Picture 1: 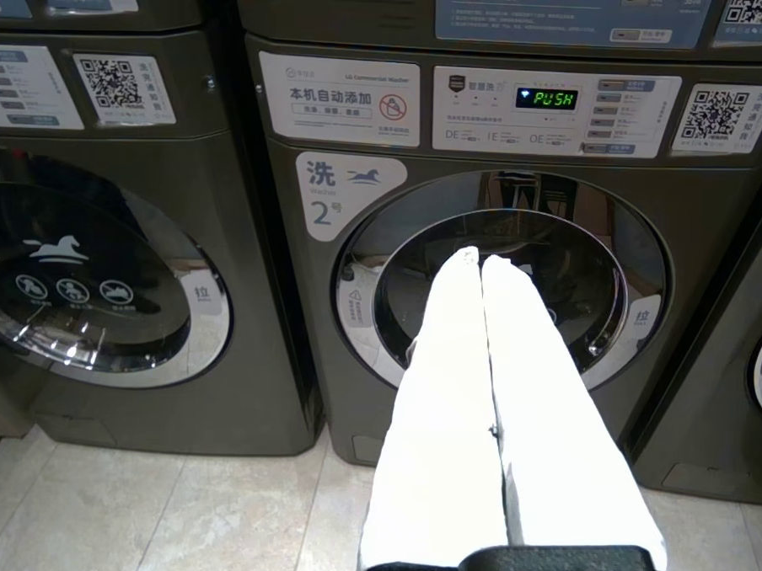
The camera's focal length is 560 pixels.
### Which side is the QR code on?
left

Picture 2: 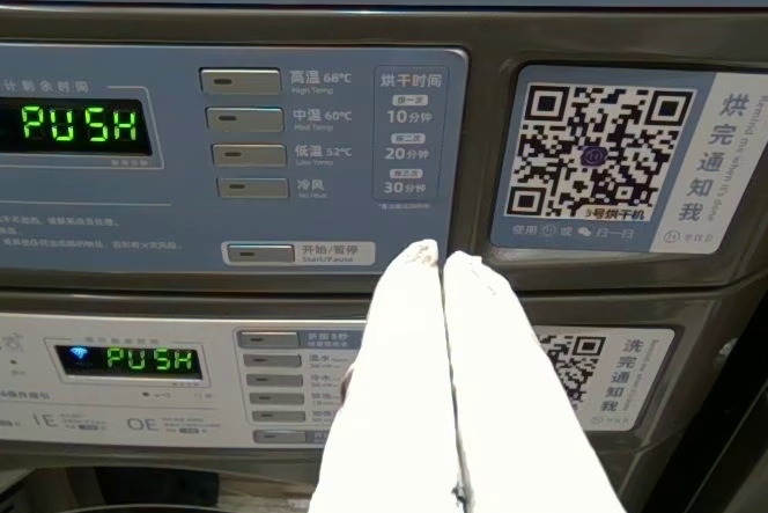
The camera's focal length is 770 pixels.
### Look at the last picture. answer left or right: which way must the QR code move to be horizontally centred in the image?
left

